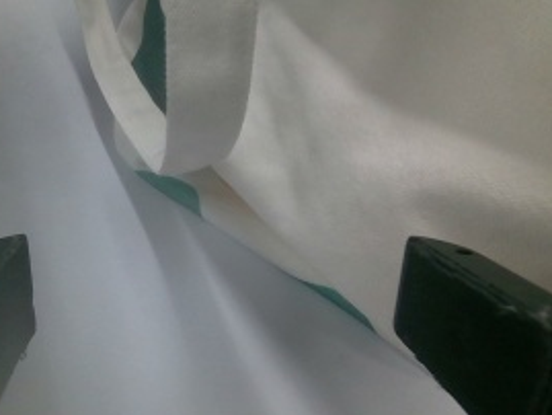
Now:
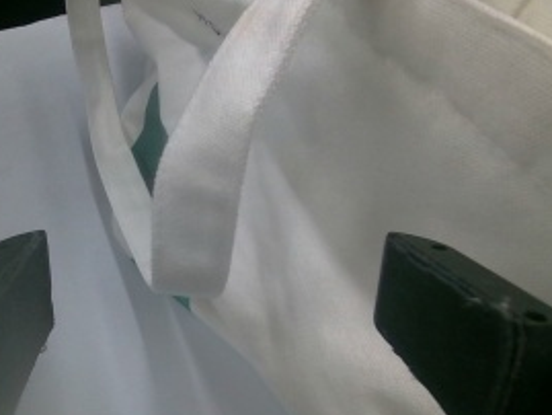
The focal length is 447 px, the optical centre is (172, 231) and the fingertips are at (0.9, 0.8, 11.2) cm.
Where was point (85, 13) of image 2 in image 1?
out of view
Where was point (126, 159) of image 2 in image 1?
[125, 71]
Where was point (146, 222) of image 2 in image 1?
[152, 124]
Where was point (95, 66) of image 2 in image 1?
out of view
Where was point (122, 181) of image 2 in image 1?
[123, 92]
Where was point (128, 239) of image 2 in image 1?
[134, 141]
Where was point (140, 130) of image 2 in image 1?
[140, 40]
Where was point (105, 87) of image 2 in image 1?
[99, 5]
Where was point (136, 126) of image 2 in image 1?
[134, 40]
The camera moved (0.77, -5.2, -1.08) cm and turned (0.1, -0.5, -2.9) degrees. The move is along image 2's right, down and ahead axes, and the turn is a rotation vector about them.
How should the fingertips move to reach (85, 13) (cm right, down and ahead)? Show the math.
Same point in image 1: out of view, so can't triangulate
Depth by eye ≈ 25.9 cm
Right of the camera = (x - centre x) * depth / focal length = (85 - 172) * 25.9 / 447 = -5.0 cm
Down from the camera = (y - centre y) * depth / focal length = (13 - 231) * 25.9 / 447 = -12.6 cm
From the fingertips = (right, down, depth) - fingertips = (-5.0, -12.6, 25.9) - (0.9, 0.8, 11.2) = (-5.9, -13.4, 14.7) cm
If I closed now, would that point be between the fingertips? no
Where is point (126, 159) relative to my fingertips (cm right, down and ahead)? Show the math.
Same point in image 1: (125, 71)
Lens distortion: small
With the camera's turn undone = (125, 71) rotated by (-0.1, 0.5, 2.9) degrees = (137, 70)
Parallax in y = 70 - 159 = -89 px
Pixels from centre = 70 - 231 = -161 px
Depth = (focal length * move down - pixels from centre * move ahead) / parallax = (447 * (-5.2) - (-161) * (-1.08)) / (-89) = (-2324.4 - 173.88) / (-89) = -2498.28 / (-89) = 28.1 cm
Right of the camera = (x - centre x) * depth / focal length = (126 - 172) * 28.1 / 447 = -2.9 cm
Down from the camera = (y - centre y) * depth / focal length = (159 - 231) * 28.1 / 447 = -4.5 cm
From the fingertips = (right, down, depth) - fingertips = (-2.9, -4.5, 28.1) - (0.9, 0.8, 11.2) = (-3.8, -5.3, 16.9) cm
If I closed now, would that point be between the fingertips? no
